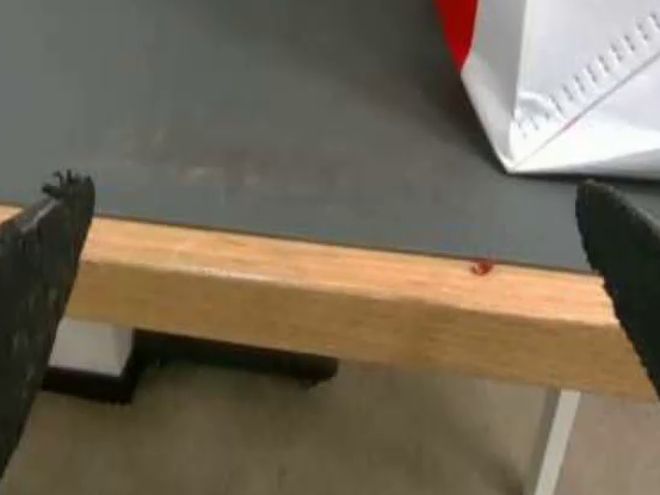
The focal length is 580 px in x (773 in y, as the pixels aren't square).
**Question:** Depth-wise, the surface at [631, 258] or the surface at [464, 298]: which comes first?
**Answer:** the surface at [631, 258]

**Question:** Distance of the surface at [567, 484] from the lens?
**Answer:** 1126 mm

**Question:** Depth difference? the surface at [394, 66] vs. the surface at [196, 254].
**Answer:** 125 mm

